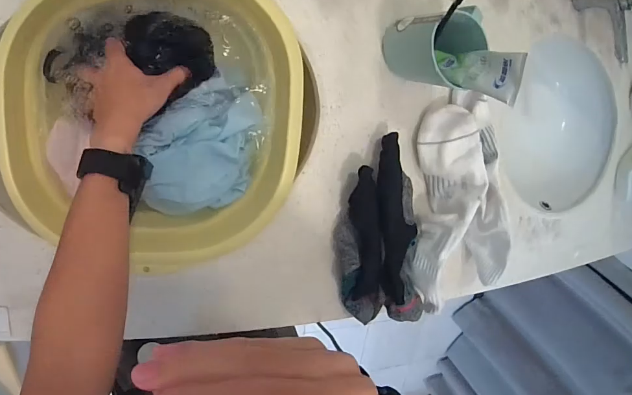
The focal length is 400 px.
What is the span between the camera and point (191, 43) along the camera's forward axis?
413mm

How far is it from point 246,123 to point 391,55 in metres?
0.19

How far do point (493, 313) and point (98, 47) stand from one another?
1.63 meters

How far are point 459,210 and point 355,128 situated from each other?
168 millimetres

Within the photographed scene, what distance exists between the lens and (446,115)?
481 millimetres

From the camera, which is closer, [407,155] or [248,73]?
[248,73]

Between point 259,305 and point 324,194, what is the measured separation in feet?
0.55

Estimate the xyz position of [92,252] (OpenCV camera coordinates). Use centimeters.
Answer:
(-17.5, 4.3, 27.8)

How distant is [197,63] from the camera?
16.78 inches

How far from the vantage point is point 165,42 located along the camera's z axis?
402mm

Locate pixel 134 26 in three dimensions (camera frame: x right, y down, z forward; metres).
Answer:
(-0.192, -0.199, 0.387)

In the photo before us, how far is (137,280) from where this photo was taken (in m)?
0.43

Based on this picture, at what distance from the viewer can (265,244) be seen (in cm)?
47.6

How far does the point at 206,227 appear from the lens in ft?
1.54

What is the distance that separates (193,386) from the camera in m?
0.13

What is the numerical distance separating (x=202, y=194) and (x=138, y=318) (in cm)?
18.1

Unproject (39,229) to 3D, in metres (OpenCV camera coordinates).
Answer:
(-0.309, 0.033, 0.370)

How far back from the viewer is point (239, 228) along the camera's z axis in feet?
1.51

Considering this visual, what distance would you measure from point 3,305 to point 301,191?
0.41m

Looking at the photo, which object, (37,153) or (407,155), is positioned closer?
(37,153)
